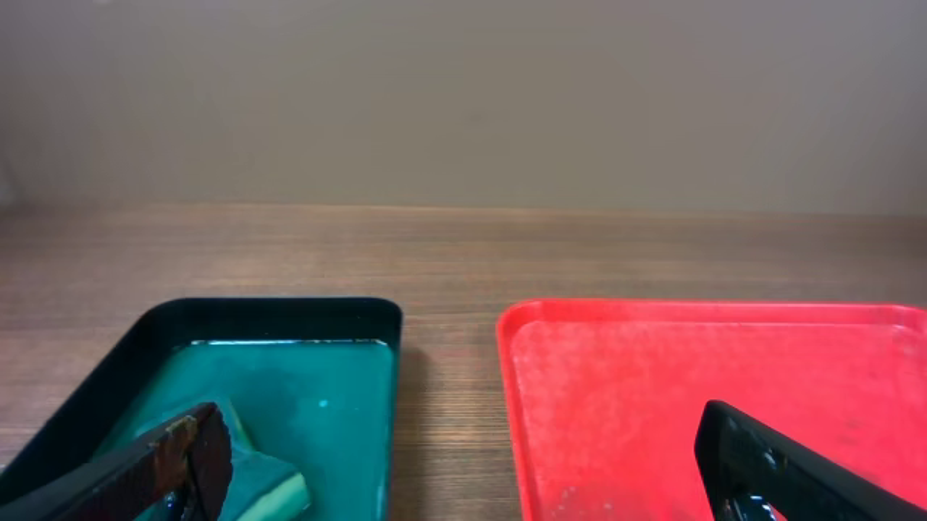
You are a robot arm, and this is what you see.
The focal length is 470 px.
Is the red tray @ (619, 363) positioned to the left or right of the gripper in this frame? Answer in JSON.
=> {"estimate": "right"}
How far left/right, up/down and in/out from the fingertips is the green sponge @ (268, 491) in centimeters? Answer in JSON. Count right and down and forward as positive.
=> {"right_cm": -9.4, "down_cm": 12.8, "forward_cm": 8.4}
I need to know whether the dark green tray @ (294, 355) is less than 20 cm from the hand's fingertips. Answer in JSON.
=> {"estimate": false}
If we only count the gripper's forward direction, how far is the red tray @ (619, 363) from the fingertips in centimeters? Answer in JSON.
=> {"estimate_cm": 21.8}
